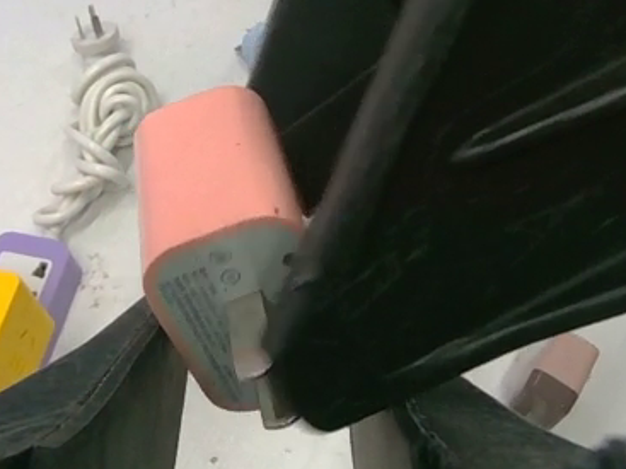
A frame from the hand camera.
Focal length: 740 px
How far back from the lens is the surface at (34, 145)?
0.515 metres

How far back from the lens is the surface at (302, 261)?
0.087 metres

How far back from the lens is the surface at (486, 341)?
0.088 metres

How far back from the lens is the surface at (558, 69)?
0.079 metres

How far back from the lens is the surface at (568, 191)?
0.083 metres

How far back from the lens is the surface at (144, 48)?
0.561 metres

